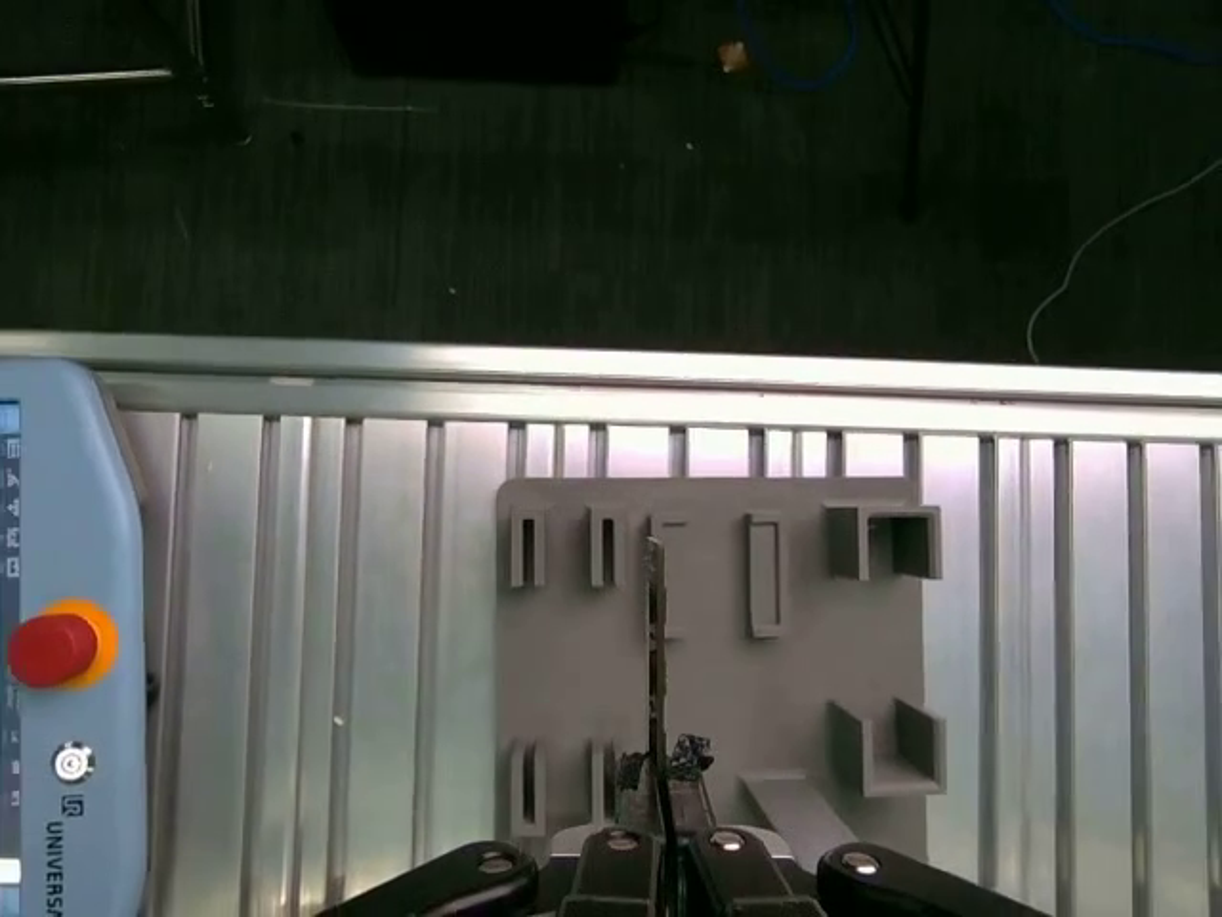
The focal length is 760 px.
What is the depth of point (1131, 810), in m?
0.377
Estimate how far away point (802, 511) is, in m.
0.370
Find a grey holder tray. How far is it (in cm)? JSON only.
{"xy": [795, 654], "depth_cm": 36.6}
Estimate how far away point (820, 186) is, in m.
1.215
